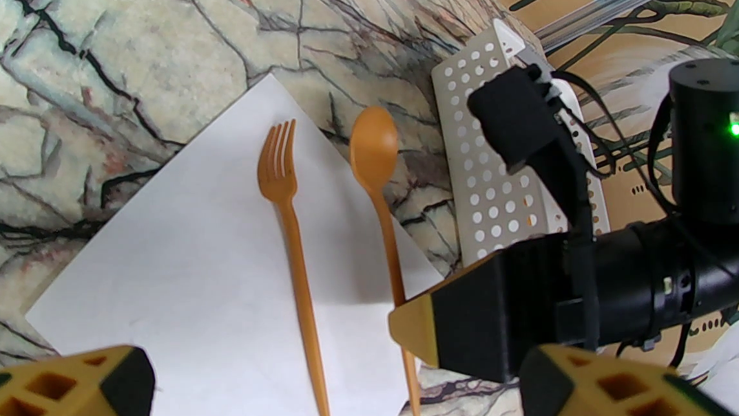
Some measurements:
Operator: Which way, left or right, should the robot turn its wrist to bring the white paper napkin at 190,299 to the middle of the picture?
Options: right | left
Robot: left
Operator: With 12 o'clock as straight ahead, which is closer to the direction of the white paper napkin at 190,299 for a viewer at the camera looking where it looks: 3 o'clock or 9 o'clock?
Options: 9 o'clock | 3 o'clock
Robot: 9 o'clock
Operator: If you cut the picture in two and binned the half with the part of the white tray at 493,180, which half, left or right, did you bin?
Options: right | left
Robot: right
